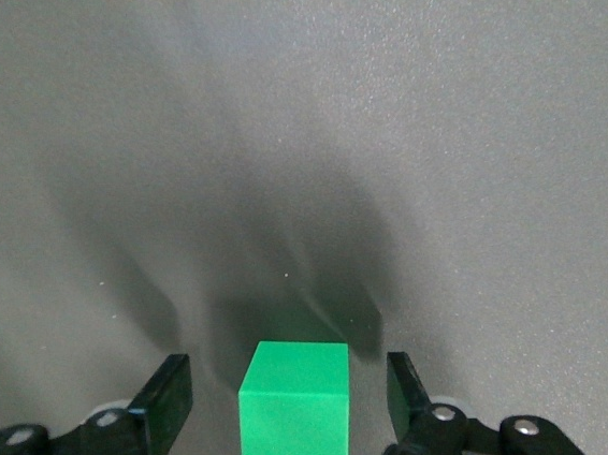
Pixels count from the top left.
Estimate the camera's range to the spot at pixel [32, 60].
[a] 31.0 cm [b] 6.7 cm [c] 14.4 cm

c

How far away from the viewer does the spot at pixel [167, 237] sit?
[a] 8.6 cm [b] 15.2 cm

b

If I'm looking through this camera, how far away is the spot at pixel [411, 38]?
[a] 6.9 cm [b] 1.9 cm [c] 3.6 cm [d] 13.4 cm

d

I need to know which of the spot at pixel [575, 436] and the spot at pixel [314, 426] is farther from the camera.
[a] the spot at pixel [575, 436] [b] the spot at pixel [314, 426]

a

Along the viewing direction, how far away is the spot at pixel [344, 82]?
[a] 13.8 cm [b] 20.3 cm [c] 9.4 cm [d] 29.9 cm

a

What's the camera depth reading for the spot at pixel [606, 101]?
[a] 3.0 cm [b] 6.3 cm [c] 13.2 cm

c

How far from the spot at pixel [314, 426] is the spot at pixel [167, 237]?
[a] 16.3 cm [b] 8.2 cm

b

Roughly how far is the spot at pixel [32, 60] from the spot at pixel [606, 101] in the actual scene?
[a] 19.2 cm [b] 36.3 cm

a

